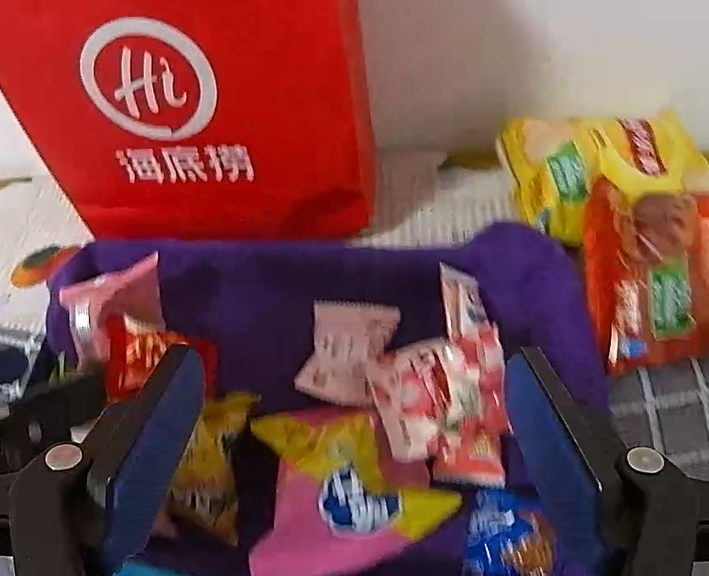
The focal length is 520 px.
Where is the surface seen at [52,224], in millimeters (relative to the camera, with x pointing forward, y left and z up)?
(424, 280, 51)

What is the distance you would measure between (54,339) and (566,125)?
1.283 feet

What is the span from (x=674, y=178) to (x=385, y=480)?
290 mm

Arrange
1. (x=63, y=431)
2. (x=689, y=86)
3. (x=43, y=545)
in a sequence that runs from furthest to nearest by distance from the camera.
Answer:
(x=689, y=86)
(x=63, y=431)
(x=43, y=545)

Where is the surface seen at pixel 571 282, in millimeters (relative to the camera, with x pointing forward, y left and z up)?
(289, -127, 0)

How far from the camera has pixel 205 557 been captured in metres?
0.25

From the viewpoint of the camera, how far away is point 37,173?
0.47 metres

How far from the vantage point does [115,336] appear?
286 mm

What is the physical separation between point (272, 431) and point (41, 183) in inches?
15.02

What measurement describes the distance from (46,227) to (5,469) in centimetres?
37.8

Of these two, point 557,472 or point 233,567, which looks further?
point 233,567

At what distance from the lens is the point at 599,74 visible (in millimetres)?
373

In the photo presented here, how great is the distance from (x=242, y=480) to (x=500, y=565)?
145 millimetres

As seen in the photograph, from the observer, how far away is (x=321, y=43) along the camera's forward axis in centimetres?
23.8

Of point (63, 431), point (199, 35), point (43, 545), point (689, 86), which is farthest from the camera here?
point (689, 86)

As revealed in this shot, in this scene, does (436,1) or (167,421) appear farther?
(436,1)

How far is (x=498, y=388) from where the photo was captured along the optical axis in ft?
0.82

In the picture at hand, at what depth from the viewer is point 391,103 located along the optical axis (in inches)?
15.93

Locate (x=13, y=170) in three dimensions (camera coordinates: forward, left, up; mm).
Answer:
(464, 368, 114)

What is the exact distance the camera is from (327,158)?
303 millimetres

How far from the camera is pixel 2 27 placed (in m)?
0.22

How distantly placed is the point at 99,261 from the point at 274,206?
0.459 feet

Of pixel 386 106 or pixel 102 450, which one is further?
pixel 386 106
